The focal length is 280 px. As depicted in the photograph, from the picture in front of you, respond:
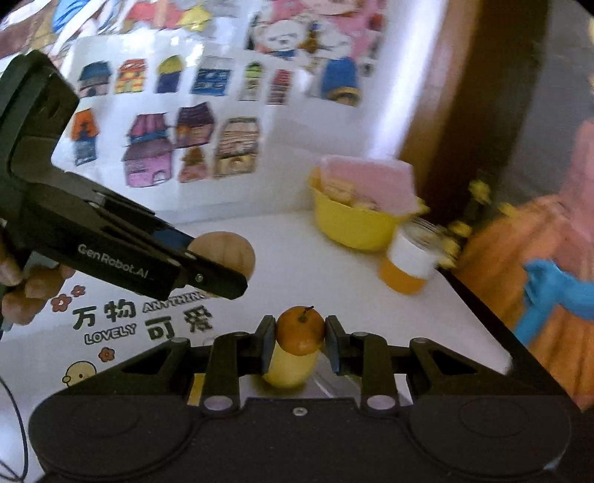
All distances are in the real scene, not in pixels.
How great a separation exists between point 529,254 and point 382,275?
410mm

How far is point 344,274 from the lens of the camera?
430mm

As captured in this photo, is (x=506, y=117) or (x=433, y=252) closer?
(x=433, y=252)

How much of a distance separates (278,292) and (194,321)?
12.0 cm

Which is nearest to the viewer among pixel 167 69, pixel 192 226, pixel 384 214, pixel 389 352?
pixel 389 352

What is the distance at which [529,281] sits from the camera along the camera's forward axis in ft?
1.609

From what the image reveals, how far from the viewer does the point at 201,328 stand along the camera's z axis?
290 millimetres

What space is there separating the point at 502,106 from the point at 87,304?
87.7 centimetres

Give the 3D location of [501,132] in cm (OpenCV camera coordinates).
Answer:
(48.1, -29.8, 48.6)

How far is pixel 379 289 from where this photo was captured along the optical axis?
0.421 m

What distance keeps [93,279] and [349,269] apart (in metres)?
0.382

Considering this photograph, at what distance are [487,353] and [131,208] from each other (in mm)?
496

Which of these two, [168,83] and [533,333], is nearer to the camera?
[168,83]

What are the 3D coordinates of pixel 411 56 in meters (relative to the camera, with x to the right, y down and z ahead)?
(0.233, -0.417, 0.433)

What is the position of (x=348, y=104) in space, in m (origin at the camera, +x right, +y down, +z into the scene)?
(0.091, -0.288, 0.466)

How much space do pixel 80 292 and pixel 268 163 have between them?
0.359 meters

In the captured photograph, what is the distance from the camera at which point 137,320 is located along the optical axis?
0.270 m

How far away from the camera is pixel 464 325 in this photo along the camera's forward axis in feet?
1.289

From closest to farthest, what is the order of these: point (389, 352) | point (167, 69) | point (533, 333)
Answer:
point (389, 352) < point (167, 69) < point (533, 333)

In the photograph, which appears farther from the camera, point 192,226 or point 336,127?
point 336,127

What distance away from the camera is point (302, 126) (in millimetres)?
450

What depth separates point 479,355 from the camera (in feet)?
1.122

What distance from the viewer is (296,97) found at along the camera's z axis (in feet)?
1.331
